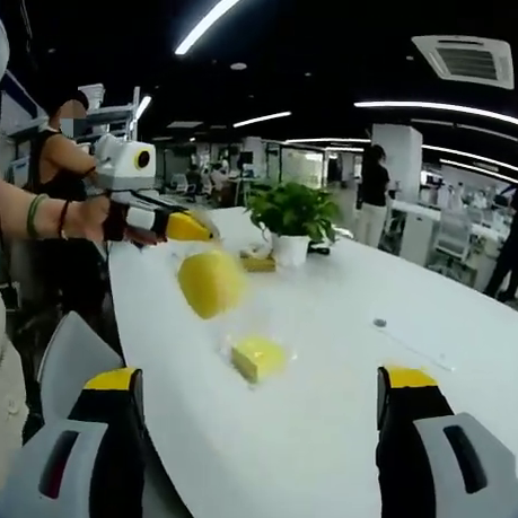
I'd like to know the width of the flat yellow silicone block at (259, 358). Report lengths in cm. Tell me briefly.
10.3 centimetres wide.
What distance separates the rounded yellow block at (211, 282) from the camera (cm)? Tell me briefly.
25.6 centimetres.
Work out which of the small gold box at (259, 262) and the small dark disc at (379, 323) is closer to the camera. Tell me briefly.
The small dark disc.
Do you think the flat yellow silicone block at (259, 358) or the white table at (349, 451) is closer to the camera? Tell me briefly.
The white table is nearer the lens.
how far away is the potted plant at (292, 214) from the camera in this shot
Report lengths in cm. Tell me briefly.
Its depth is about 78.8 centimetres.
